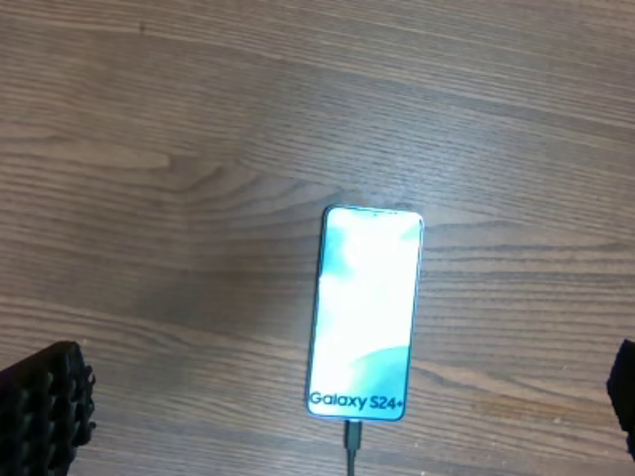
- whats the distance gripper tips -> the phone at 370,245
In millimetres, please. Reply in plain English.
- Straight-line range from the fingertips to the phone at 370,245: 298 millimetres.
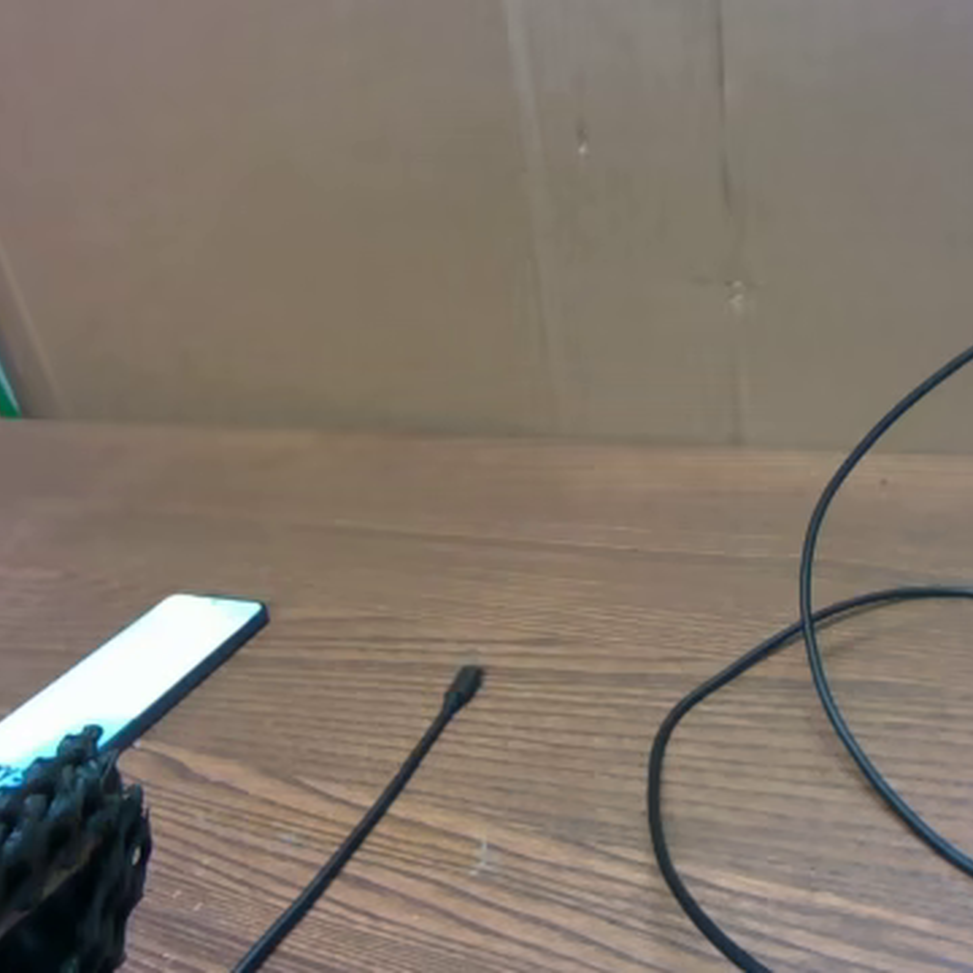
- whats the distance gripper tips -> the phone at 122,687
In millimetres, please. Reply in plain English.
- Straight-line range from the fingertips to the phone at 122,687: 423 millimetres.
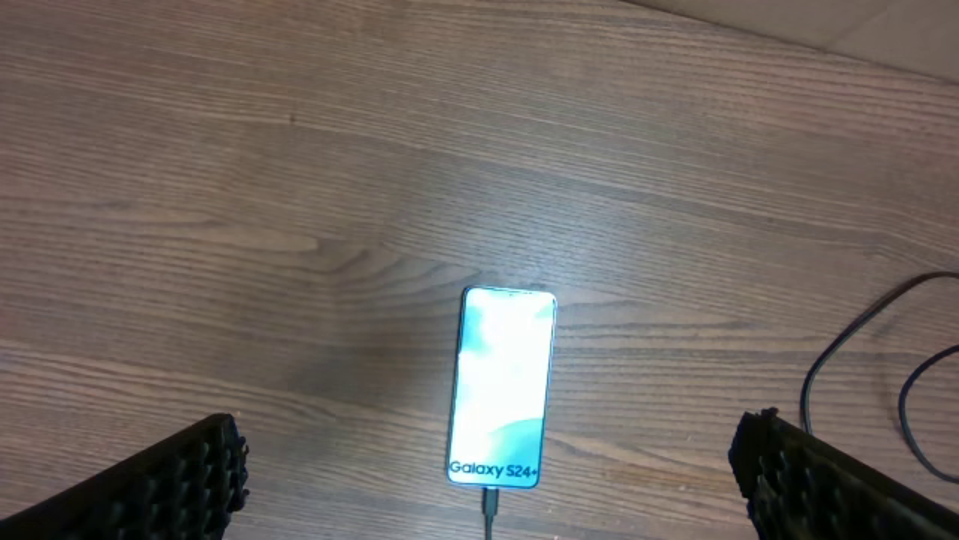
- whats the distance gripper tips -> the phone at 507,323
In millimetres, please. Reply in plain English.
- Straight-line range from the fingertips to the phone at 507,323: 298 millimetres.
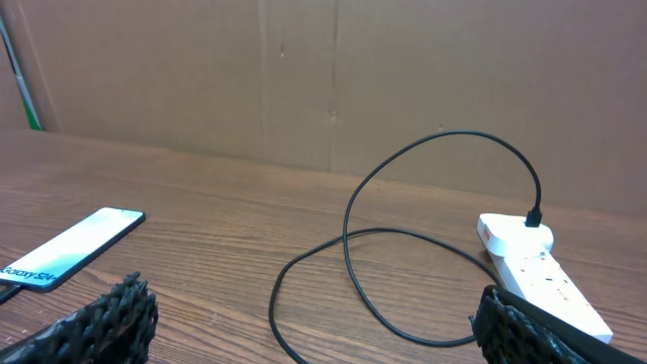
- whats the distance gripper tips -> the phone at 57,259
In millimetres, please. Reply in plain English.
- Straight-line range from the fingertips to the phone at 57,259: 421 millimetres.
